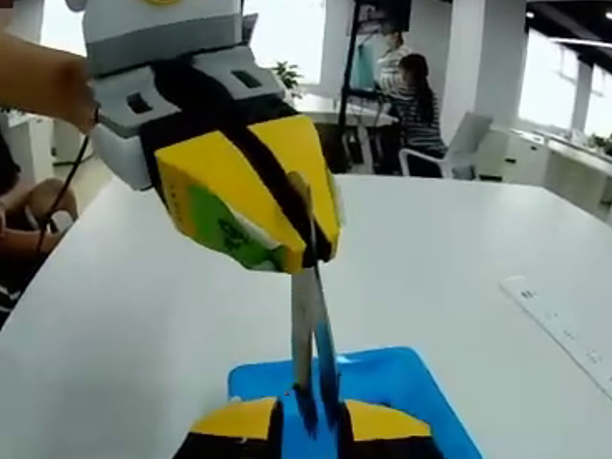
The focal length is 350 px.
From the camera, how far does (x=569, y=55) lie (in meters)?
3.954

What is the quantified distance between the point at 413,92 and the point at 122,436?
2.154 m

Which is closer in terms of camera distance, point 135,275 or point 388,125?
point 135,275

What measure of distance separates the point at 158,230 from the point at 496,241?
51.9 cm

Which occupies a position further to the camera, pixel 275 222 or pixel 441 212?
pixel 441 212

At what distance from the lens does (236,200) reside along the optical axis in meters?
0.082

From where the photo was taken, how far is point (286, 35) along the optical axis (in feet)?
12.685

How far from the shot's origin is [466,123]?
181.8cm

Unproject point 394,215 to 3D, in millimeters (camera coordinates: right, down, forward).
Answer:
(149, -24, 575)

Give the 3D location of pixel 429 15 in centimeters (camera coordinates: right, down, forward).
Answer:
(165.0, -291.6, 390.4)

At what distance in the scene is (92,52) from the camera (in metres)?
0.120

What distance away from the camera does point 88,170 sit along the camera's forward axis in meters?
3.193

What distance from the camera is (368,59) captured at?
1.736 m

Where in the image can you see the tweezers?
(306, 321)

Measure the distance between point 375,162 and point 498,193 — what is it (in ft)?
5.319

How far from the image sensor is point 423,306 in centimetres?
34.9

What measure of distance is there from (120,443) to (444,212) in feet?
1.983

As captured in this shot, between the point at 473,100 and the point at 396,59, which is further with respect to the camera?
the point at 473,100
